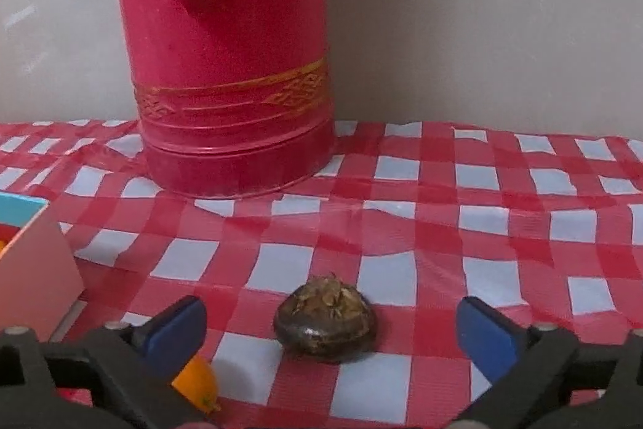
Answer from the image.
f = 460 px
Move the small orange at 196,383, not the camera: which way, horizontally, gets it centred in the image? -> Right.
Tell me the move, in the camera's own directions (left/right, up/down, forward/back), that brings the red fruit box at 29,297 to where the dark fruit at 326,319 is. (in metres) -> Right: 0.14 meters, down: 0.00 meters and forward: 0.00 meters.
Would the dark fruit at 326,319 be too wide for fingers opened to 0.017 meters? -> Yes.
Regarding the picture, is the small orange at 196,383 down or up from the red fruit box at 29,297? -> Down.
